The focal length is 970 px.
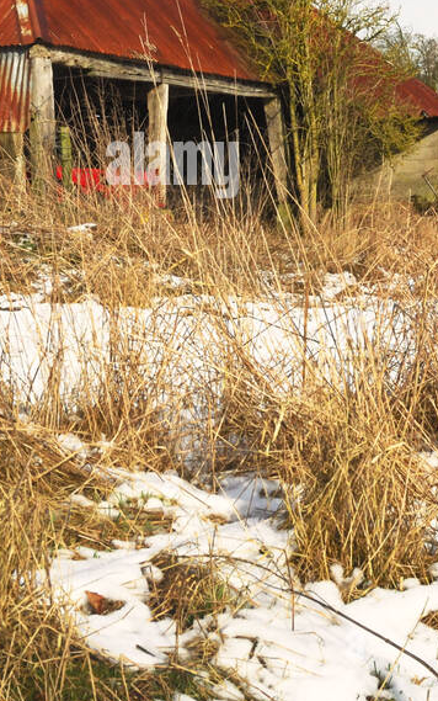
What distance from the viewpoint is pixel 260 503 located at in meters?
3.94

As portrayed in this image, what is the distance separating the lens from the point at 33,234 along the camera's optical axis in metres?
6.25

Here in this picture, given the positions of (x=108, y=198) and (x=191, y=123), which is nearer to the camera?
(x=108, y=198)

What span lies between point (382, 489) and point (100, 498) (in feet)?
3.49

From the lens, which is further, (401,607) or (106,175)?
(106,175)

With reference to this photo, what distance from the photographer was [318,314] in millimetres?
5546

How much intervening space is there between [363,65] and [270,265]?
12.7 metres

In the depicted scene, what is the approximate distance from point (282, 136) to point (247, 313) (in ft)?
44.1

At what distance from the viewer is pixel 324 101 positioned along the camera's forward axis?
16466mm

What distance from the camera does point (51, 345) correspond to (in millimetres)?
4359

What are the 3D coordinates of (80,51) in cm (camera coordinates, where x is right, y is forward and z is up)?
(-190, 1288, 411)

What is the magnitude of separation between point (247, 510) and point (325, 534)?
1.57 ft

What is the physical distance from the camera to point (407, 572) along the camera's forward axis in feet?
11.4

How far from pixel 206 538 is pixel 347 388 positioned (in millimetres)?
818

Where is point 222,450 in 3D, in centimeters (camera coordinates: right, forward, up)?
(1, 429, -42)

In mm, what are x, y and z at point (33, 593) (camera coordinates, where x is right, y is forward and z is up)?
(-557, 2997, -716)

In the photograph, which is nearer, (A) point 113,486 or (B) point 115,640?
(B) point 115,640

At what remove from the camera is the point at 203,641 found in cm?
306

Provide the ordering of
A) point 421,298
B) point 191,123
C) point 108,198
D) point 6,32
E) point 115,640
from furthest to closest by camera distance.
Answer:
point 191,123 → point 6,32 → point 108,198 → point 421,298 → point 115,640

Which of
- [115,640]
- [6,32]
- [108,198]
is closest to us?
[115,640]

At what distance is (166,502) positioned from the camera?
3856 mm

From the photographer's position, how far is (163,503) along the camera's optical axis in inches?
152

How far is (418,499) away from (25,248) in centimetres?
320
